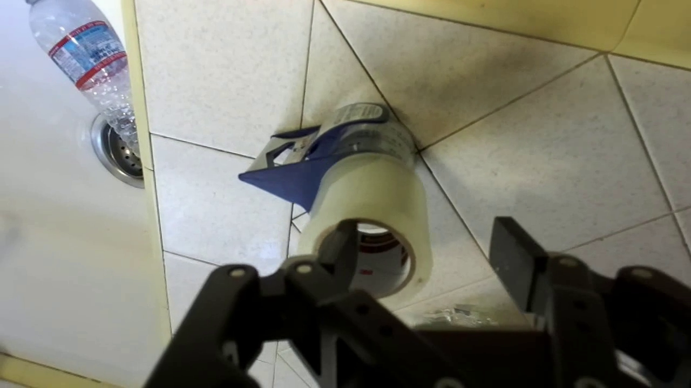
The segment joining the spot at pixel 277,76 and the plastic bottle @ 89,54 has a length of 0.277 m.
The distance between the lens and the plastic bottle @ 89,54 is 0.400 m.
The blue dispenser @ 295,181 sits 0.210 m from the camera.
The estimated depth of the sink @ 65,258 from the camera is 0.603 m.
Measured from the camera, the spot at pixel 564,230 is 0.251 m away.
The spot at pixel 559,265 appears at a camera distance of 0.121 m.
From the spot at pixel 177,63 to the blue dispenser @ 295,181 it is 0.119 m.
